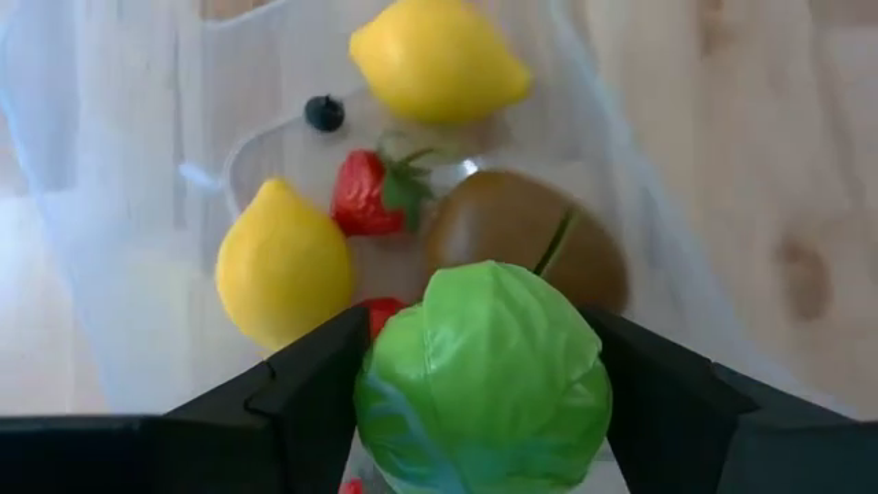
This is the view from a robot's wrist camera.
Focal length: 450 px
> Sliding a ruler held flat across the picture from its bottom edge upward, which of the bright green leafy ball or the red strawberry @ (365,192) does the ruler reach first?
The bright green leafy ball.
> Sweeping across the image from its right edge, which of the brown fruit @ (515,225) or the red strawberry @ (365,192) would the gripper draw level with first?
The brown fruit.
> Sorting objects by depth in ascending order, with depth measured from the camera, which comes last, the brown fruit @ (515,225) or the bright green leafy ball?
The brown fruit.
> Horizontally in the camera view, the space between the brown fruit @ (515,225) and the red strawberry @ (365,192) lies on which side of the brown fruit @ (515,225), left or right?
Left.
> If two balls were rolled at equal speed straight from the camera, one to the brown fruit @ (515,225) and one to the bright green leafy ball, which object would be hit later, the brown fruit @ (515,225) or the bright green leafy ball?
The brown fruit.
